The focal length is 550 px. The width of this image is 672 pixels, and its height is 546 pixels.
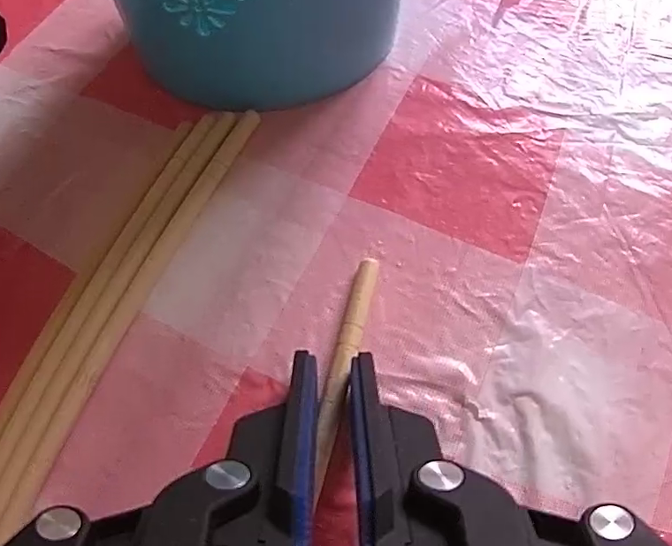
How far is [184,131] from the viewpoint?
167mm

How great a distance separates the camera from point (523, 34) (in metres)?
0.189

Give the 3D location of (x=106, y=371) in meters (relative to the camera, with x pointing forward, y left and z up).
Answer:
(0.133, 0.060, -0.026)

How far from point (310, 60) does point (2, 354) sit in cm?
12.7

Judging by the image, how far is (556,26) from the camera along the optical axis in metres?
0.192

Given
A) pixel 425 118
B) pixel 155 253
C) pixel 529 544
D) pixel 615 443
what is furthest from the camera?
pixel 425 118

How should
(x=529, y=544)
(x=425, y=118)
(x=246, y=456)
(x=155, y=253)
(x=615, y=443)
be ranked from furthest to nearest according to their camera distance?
1. (x=425, y=118)
2. (x=155, y=253)
3. (x=615, y=443)
4. (x=246, y=456)
5. (x=529, y=544)

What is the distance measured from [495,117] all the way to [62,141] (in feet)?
0.487

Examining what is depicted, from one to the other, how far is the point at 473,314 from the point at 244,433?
0.072 meters

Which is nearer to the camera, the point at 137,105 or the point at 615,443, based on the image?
the point at 615,443

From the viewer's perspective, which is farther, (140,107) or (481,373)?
(140,107)

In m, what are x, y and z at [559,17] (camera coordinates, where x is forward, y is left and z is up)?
(0.195, -0.094, 0.105)

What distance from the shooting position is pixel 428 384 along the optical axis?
0.432ft

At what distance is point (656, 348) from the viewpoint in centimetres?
13.3

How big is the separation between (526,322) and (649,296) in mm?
41

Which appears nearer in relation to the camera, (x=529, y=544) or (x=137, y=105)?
(x=529, y=544)

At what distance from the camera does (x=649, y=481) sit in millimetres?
116

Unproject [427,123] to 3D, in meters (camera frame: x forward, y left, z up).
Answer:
(0.169, -0.030, 0.048)

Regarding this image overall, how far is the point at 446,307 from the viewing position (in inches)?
5.56

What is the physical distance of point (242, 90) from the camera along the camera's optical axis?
162mm

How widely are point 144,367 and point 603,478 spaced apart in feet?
0.394

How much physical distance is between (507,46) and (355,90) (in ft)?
0.212

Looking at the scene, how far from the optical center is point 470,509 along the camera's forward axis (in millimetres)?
70
